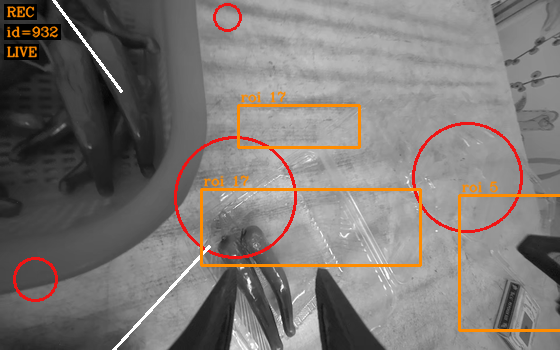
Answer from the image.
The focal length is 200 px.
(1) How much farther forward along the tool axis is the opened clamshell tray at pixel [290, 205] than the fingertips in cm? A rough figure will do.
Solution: 12 cm or so.
